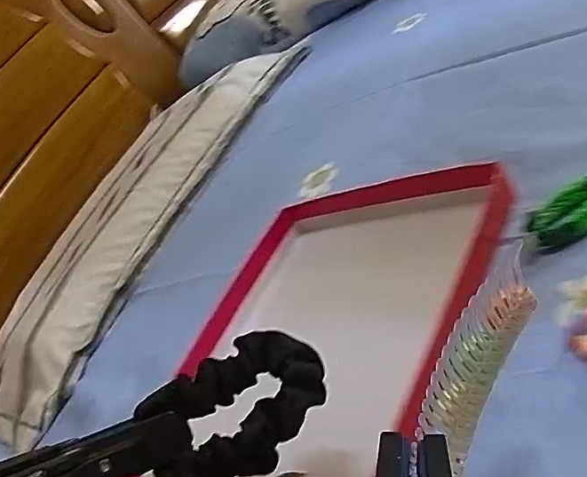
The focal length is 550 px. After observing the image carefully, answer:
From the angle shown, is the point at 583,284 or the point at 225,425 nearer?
the point at 583,284

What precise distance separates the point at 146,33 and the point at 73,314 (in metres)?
0.809

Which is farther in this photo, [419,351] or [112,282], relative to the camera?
[112,282]

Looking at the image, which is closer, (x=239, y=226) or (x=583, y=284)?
(x=583, y=284)

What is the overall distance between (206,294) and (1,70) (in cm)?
83.5

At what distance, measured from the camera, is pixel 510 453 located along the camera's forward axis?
0.679 ft

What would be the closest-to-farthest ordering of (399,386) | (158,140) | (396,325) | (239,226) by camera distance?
(399,386) < (396,325) < (239,226) < (158,140)

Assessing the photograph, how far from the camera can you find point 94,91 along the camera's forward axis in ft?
3.676

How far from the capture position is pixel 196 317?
1.651 feet

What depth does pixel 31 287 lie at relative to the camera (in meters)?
0.886

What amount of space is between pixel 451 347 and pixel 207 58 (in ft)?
3.326

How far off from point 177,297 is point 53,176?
2.063 ft

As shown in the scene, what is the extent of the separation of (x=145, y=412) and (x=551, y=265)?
0.703 feet

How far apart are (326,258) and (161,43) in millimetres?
1010

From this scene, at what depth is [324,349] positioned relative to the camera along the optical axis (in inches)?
13.59

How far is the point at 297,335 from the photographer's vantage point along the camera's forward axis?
376 millimetres

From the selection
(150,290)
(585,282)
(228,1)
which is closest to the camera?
(585,282)

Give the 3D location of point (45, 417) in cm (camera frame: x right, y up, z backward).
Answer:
(-30.1, -19.6, -57.6)

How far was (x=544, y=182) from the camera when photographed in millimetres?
318

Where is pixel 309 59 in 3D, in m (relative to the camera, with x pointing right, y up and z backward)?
(0.018, 0.297, -0.878)

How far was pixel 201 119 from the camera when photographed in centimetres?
83.9

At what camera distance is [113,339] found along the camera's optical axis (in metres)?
0.621

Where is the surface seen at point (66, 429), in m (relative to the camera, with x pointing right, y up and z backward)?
(-0.258, -0.196, -0.540)
